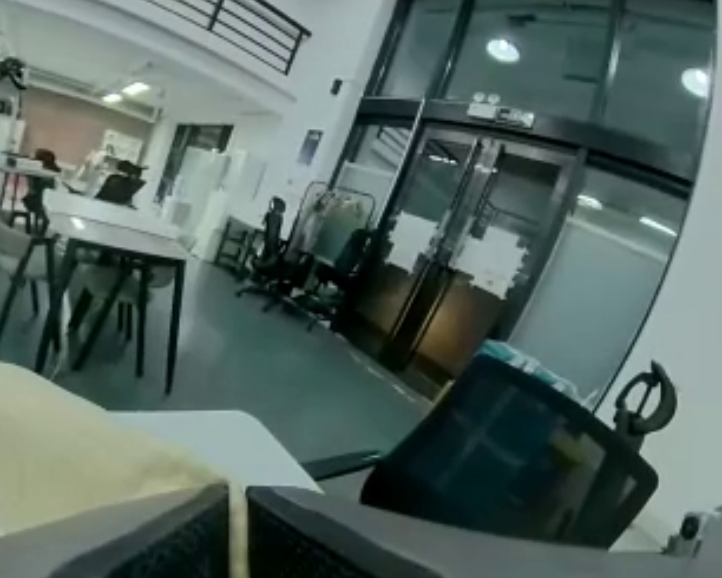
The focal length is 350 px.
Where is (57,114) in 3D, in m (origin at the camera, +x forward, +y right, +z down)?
(4.194, -4.747, -3.124)

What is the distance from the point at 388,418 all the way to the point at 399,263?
1711 mm

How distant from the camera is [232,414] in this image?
1.811ft

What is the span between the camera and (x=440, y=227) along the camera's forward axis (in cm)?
362.6

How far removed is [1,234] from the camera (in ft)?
3.20

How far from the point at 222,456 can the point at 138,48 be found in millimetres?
4842

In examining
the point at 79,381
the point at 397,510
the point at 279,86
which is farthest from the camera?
the point at 279,86

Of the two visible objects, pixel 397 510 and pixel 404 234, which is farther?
pixel 404 234

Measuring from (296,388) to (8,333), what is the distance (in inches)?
73.61

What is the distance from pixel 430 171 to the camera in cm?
379.5

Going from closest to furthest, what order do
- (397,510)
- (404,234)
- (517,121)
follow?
(397,510)
(517,121)
(404,234)

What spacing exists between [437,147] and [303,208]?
1637 millimetres

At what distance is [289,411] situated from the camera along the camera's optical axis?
209.5 centimetres

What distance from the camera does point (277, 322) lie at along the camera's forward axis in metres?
3.57

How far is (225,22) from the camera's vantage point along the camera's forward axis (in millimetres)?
3830

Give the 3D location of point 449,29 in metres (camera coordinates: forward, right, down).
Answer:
(3.951, 1.225, -3.031)

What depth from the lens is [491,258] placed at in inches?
130.63

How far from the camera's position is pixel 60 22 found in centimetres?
253.1

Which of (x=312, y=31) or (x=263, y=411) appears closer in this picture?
(x=263, y=411)

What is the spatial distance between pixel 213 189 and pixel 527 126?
13.321ft

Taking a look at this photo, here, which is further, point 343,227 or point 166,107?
point 166,107

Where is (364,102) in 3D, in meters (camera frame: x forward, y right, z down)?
(4.339, 0.142, -2.311)

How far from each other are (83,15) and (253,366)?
4.06m
